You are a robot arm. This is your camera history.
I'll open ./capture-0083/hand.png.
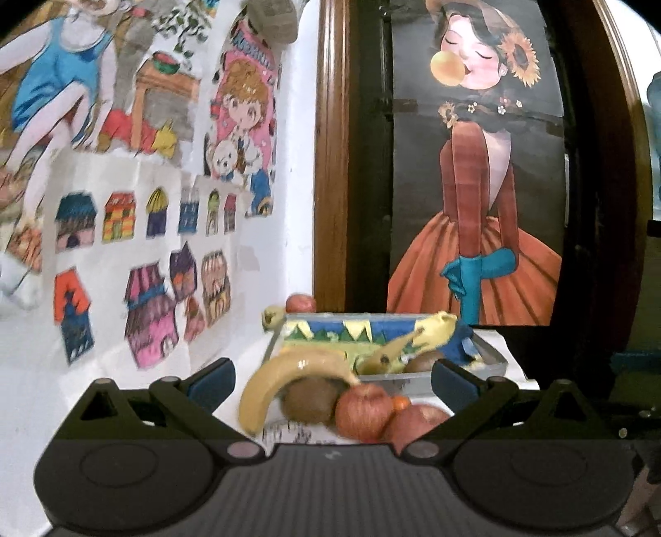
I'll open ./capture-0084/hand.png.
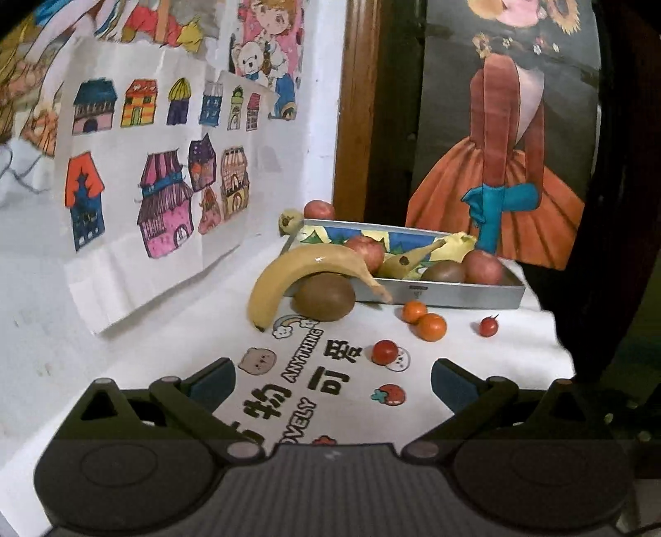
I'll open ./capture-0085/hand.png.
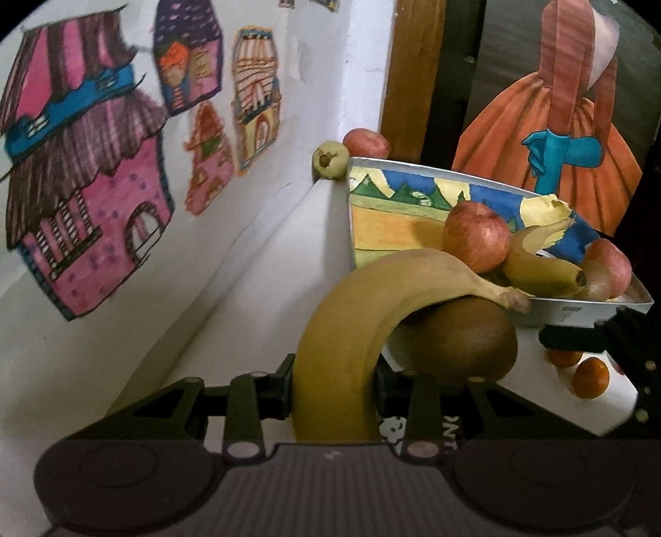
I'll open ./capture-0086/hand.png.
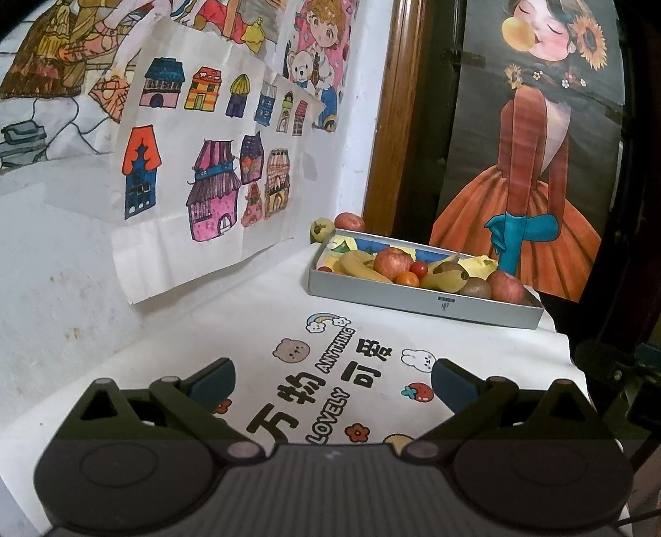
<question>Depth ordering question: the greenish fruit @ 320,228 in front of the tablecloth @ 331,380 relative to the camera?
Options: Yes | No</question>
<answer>No</answer>
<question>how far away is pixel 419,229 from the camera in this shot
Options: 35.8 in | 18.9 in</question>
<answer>35.8 in</answer>
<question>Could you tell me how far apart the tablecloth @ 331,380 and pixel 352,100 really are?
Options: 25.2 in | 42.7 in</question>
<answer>25.2 in</answer>
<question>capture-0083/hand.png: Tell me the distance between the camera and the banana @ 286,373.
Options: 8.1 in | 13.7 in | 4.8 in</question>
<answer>13.7 in</answer>
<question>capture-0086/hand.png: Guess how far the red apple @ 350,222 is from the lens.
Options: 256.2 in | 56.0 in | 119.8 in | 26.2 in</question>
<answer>26.2 in</answer>
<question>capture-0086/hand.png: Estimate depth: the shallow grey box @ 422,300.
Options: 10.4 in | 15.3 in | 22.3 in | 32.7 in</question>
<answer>15.3 in</answer>
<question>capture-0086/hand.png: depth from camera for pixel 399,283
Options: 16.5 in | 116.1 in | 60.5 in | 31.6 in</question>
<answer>16.5 in</answer>
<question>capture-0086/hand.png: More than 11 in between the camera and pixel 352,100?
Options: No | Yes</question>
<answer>Yes</answer>
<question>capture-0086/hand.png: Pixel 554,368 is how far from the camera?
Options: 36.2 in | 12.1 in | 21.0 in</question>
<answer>12.1 in</answer>
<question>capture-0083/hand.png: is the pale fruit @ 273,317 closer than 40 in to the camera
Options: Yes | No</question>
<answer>Yes</answer>
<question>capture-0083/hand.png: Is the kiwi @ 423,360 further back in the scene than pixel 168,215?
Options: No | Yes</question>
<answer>Yes</answer>
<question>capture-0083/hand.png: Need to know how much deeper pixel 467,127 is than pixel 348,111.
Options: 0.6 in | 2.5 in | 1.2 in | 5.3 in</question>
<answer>5.3 in</answer>
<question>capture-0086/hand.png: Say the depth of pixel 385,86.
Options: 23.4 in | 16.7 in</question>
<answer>23.4 in</answer>
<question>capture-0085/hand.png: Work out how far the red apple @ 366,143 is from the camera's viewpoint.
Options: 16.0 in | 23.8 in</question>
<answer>16.0 in</answer>
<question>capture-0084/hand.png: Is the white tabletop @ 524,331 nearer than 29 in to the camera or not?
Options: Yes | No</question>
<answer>Yes</answer>
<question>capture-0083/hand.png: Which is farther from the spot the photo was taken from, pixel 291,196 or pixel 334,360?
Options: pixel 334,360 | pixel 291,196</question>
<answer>pixel 291,196</answer>
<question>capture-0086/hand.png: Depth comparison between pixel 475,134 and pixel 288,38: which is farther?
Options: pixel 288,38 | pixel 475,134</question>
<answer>pixel 475,134</answer>
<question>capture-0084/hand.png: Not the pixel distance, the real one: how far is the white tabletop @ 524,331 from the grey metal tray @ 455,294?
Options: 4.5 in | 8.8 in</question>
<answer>4.5 in</answer>
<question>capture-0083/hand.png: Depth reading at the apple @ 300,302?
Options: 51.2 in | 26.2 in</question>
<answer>26.2 in</answer>
